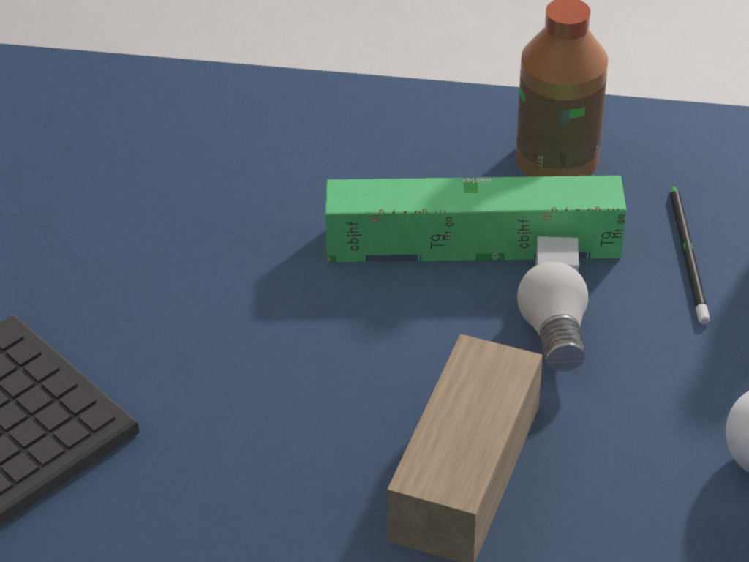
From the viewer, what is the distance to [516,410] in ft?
3.404

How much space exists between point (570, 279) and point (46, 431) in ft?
1.113

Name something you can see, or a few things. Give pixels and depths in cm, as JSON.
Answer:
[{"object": "pen", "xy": [689, 257], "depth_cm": 118.8}, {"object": "bulb", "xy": [556, 312], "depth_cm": 111.2}]

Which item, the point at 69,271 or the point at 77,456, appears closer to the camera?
the point at 77,456

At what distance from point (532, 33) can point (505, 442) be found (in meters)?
1.465

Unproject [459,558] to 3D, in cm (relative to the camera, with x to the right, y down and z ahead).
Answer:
(4.9, 15.9, 101.6)

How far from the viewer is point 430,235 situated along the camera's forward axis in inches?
46.53

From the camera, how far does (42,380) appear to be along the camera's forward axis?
1104 mm

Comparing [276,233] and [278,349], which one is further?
[276,233]

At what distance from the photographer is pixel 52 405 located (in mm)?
1087

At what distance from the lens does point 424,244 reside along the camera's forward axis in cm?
118.8

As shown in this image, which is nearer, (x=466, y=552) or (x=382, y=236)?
(x=466, y=552)

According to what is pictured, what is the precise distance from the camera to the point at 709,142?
128.4cm

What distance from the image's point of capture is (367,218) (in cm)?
117.1

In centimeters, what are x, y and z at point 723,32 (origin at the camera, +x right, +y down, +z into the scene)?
(47.4, -33.7, 240.9)

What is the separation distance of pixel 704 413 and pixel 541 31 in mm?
286

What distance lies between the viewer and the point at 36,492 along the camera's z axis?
1.047m

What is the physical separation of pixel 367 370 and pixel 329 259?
10.3 centimetres
